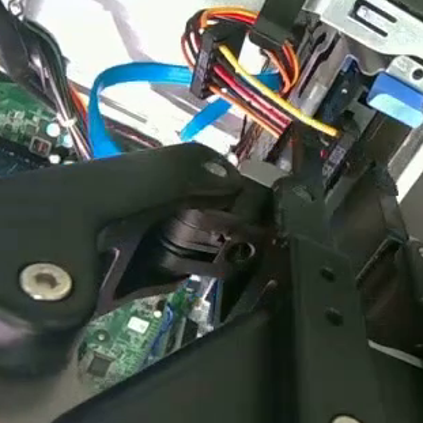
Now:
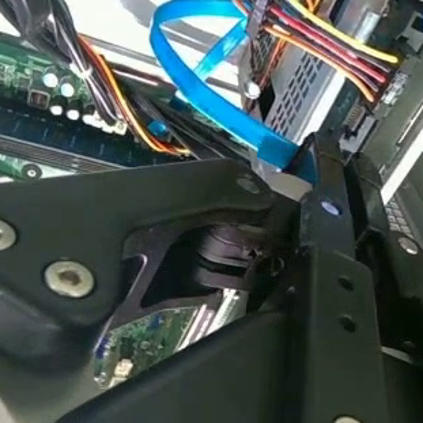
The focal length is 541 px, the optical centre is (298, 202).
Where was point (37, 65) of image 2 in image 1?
[45, 115]
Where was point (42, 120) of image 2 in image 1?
[41, 167]
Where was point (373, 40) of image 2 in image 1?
[319, 112]
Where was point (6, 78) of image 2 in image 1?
[14, 123]
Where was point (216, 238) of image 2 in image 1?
moved
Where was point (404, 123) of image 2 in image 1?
hidden
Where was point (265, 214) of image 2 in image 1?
moved
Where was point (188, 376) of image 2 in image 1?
on the gripper
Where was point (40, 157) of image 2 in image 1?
hidden
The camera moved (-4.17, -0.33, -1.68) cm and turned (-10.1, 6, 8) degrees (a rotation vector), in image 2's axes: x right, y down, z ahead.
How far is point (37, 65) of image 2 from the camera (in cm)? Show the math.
Same point in image 1: (45, 115)
Lens distortion: small
Corrected for the turn = (45, 115) rotated by (10.1, -6, -8) degrees = (-58, 50)
Disparity in x = -58 − 37 = -95 px
Pixels from centre = -58 − 298 = -356 px
Depth = (focal length × move right − pixels from centre × move ahead) / disparity = (541 × (-4.17) − (-356) × (-1.68)) / (-95) = (-2255.97 − 598.08) / (-95) = -2854.05 / (-95) = 30.0 cm
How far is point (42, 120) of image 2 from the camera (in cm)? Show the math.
Same point in image 1: (41, 167)
Lens distortion: small
Corrected for the turn = (41, 167) rotated by (10.1, -6, -8) degrees = (-49, 108)
Disparity in x = -49 − 42 = -91 px
Pixels from centre = -49 − 298 = -347 px
Depth = (focal length × move right − pixels from centre × move ahead) / disparity = (541 × (-4.17) − (-347) × (-1.68)) / (-91) = (-2255.97 − 582.96) / (-91) = -2838.93 / (-91) = 31.2 cm
